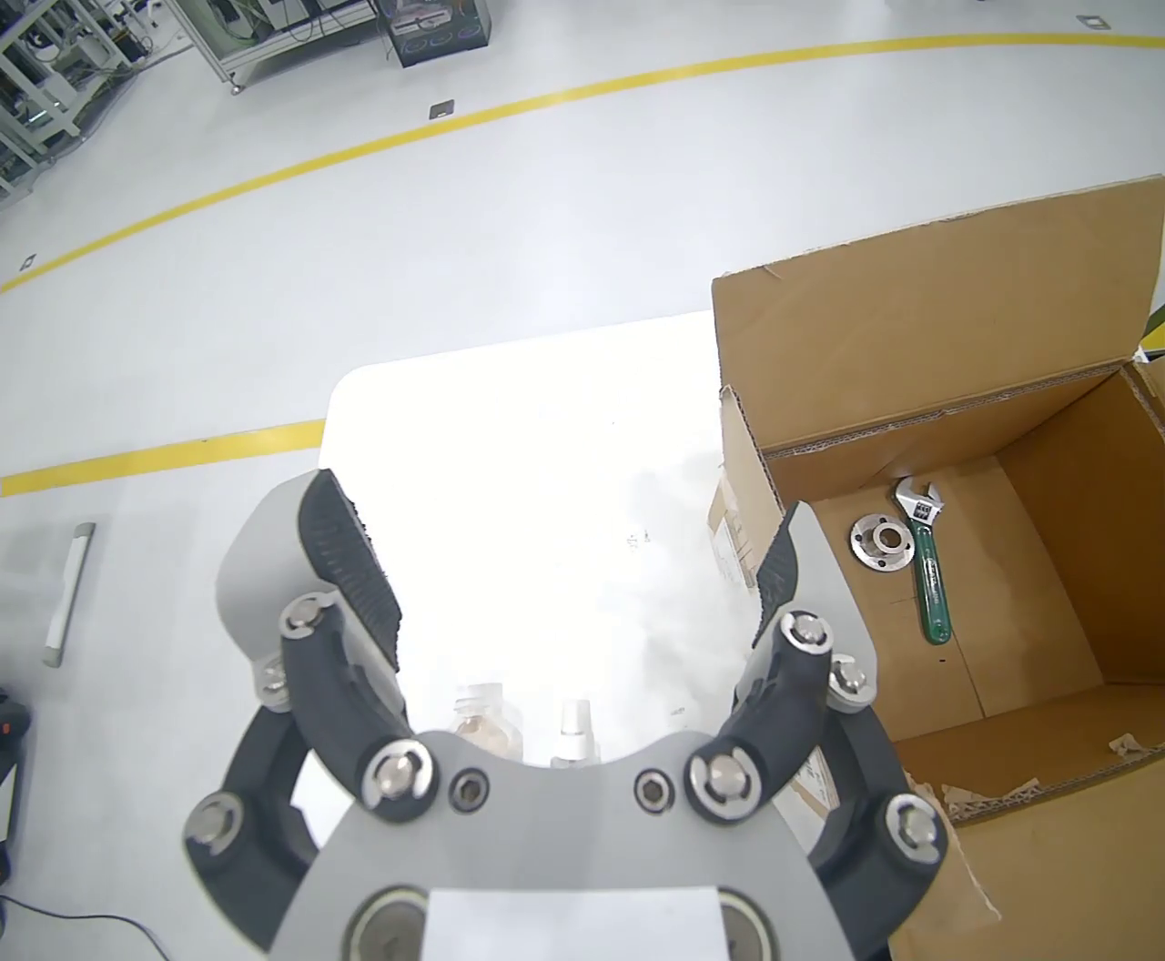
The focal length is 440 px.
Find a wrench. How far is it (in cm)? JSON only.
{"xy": [920, 509], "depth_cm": 40.5}
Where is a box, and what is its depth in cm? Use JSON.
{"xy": [965, 355], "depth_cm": 27.0}
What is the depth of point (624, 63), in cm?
176.0
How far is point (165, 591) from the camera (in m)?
1.254
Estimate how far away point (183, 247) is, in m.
1.827
